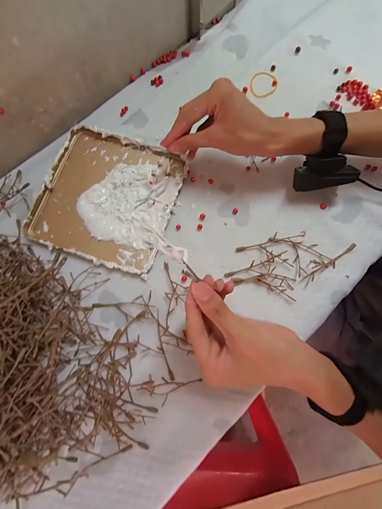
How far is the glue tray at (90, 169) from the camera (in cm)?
34.4
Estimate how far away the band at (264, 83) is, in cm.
39.2
